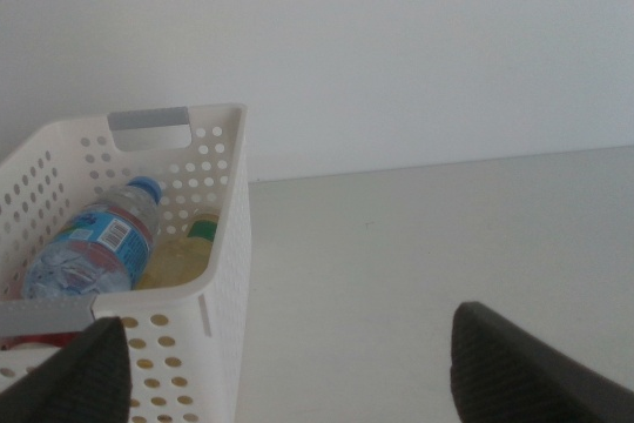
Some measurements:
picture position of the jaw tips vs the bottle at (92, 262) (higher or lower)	lower
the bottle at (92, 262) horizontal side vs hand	left
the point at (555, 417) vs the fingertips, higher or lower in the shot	lower
